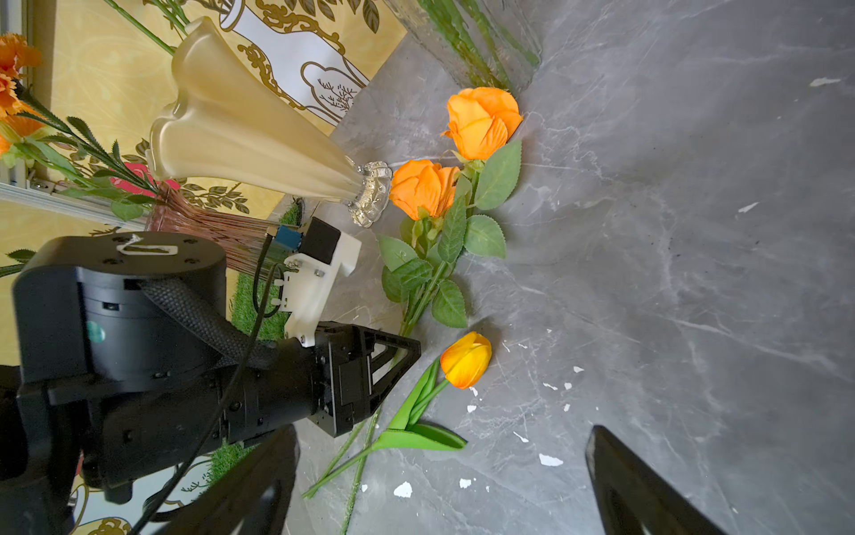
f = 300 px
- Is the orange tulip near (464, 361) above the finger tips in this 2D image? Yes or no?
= yes
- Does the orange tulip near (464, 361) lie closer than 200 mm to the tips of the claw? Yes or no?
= yes
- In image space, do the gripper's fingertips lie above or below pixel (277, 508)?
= above
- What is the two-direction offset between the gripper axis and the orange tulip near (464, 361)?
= 20 mm to the right; 80 mm down
